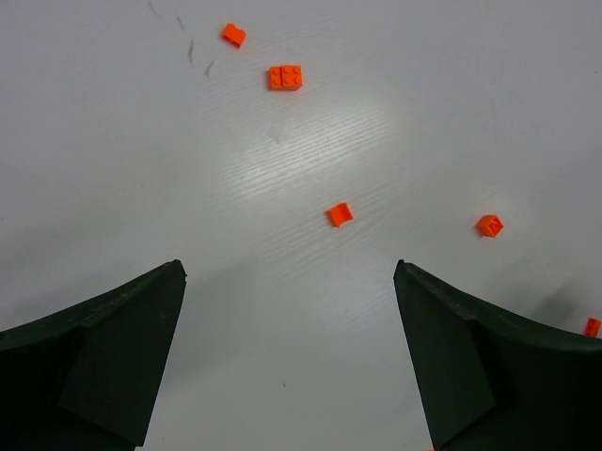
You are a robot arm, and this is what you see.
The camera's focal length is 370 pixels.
Q1. After applying np.flipud to the image, which would appear lower, the orange brick at pixel <235, 35> or the orange lego at pixel <490, 225>?
A1. the orange brick

Q2. If the arm picks up objects in order from the left of the image to the right, which does it grab first, the orange brick at pixel <235, 35> or the orange lego at pixel <490, 225>?
A2. the orange brick

Q3. To shift a zoomed-in viewing window from the orange lego at pixel <490, 225> over to the orange brick at pixel <235, 35>, would the window move right or left?
A3. left

Q4. Treating the image as a 2D array with row 0 at the bottom, is the orange lego at pixel <490, 225> in a higher-numbered row than the orange brick at pixel <235, 35>?
A4. no

